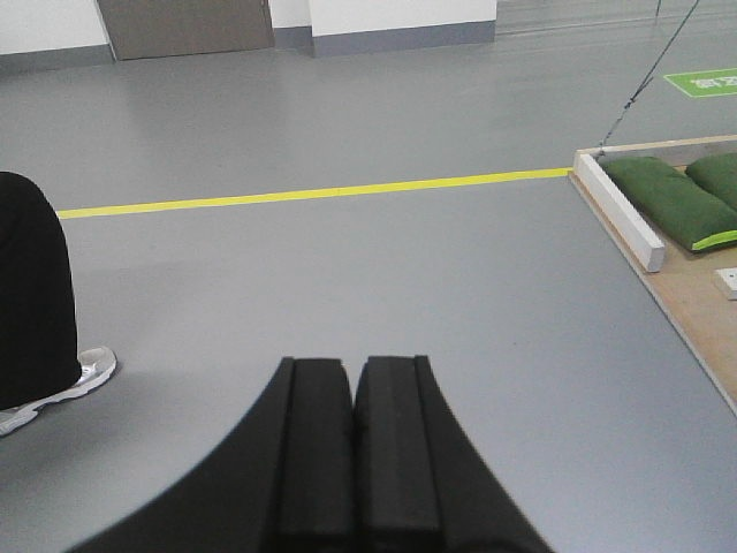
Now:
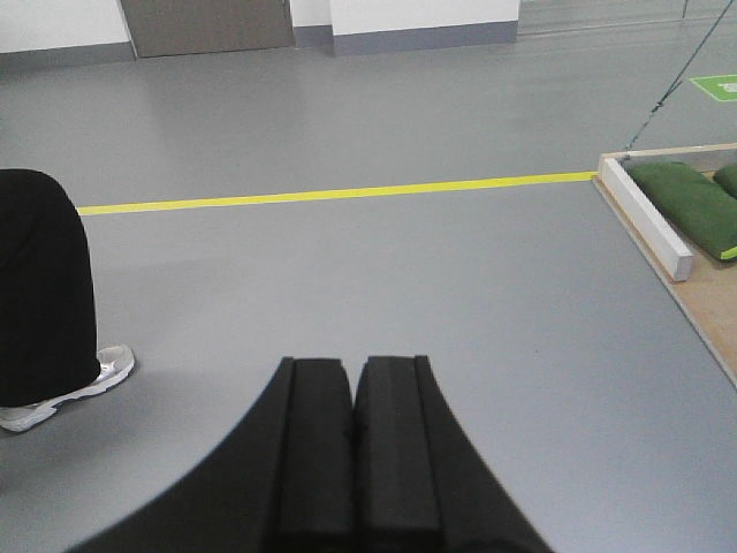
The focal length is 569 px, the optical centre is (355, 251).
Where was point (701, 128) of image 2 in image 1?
[674, 123]
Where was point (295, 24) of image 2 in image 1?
[275, 26]
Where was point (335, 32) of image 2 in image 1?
[315, 33]
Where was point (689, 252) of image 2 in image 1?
[661, 244]
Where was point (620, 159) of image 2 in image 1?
[595, 155]
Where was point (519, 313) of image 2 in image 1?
[499, 307]
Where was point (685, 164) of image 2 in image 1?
[658, 158]
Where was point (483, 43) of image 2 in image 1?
[461, 42]
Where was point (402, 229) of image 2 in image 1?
[383, 227]
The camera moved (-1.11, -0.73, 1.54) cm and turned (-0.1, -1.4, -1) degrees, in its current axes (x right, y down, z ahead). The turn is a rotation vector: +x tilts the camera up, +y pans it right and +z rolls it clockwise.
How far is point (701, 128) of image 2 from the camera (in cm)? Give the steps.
In image 1: (674, 123)
Lens distortion: small
Without the rotation = (674, 123) rotated by (0.1, 1.4, 1) degrees = (695, 126)
Shift in x = 695 − 701 = -6 px, too small to triangulate
Depth by eye ≈ 207.0 cm
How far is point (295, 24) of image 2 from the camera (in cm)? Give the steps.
In image 1: (275, 26)
Lens distortion: small
Without the rotation = (275, 26) rotated by (0.1, 1.4, 1) degrees = (293, 24)
Shift in x = 293 − 295 = -2 px, too small to triangulate
Depth by eye ≈ 318.5 cm
